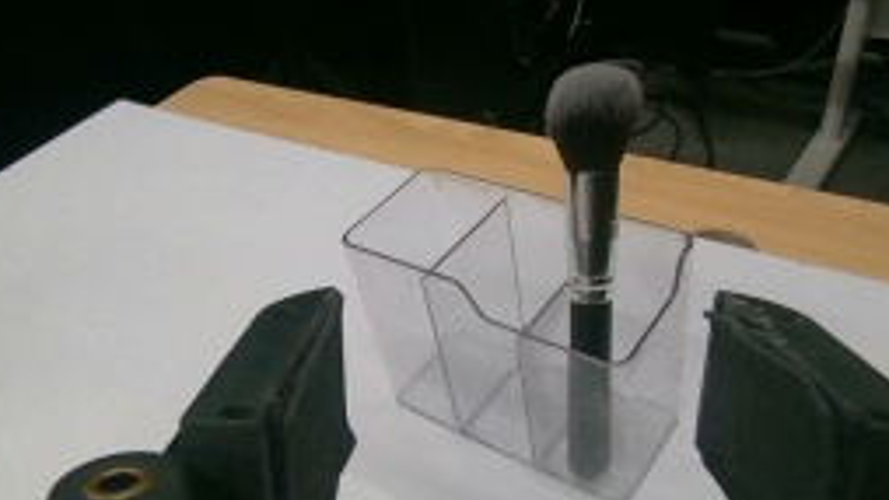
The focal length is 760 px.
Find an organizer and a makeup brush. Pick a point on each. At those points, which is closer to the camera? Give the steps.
Organizer: pixel (456, 250), depth ≈ 30.5 cm
Makeup brush: pixel (593, 113), depth ≈ 26.1 cm
Depths: 26.1 < 30.5
Answer: makeup brush
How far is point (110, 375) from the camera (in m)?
0.425
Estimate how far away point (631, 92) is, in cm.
26.7
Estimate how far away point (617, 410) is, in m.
0.273
